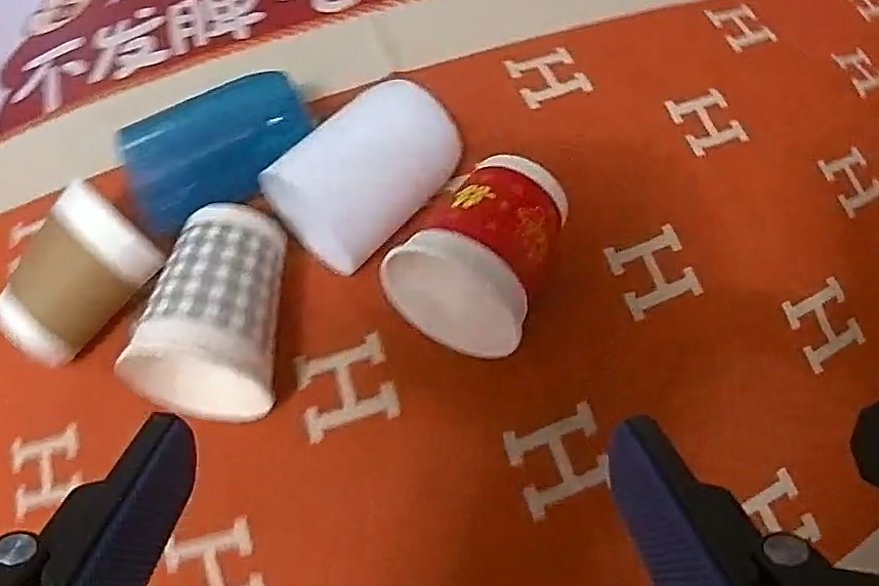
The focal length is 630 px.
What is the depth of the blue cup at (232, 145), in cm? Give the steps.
True size ≈ 10.6 cm
Edge pixels: (129, 191), (309, 112)
Size in pixels = √((309 − 129)² + (191 − 112)²) = 197 px
Depth = focal length × true size ÷ size in pixels = 630 × 10.6 ÷ 197 = 33.9 cm
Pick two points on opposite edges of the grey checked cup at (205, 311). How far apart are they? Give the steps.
True size ≈ 6.3 cm
Edge pixels: (144, 306), (278, 317)
Size in pixels = √((278 − 144)² + (317 − 306)²) = 134 px
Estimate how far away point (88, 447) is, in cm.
29.9
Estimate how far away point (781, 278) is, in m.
0.32
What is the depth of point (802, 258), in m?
0.33
